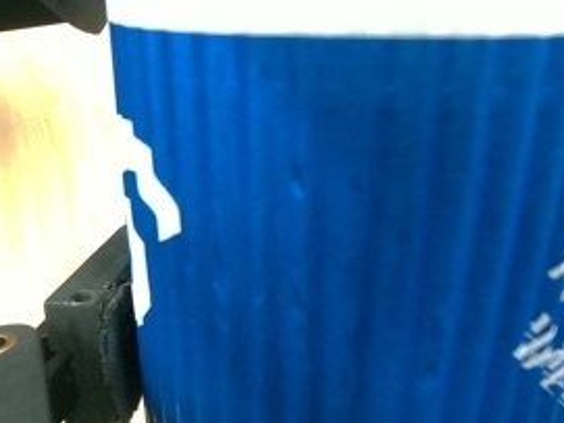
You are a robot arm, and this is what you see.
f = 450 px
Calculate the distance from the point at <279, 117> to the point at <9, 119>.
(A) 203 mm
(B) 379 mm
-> (B)
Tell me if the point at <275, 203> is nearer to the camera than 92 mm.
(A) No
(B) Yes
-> (B)
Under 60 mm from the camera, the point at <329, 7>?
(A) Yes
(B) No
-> (A)
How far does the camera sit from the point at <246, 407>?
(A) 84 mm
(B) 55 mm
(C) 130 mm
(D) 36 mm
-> (B)
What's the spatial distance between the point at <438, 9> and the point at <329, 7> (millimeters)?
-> 9 mm
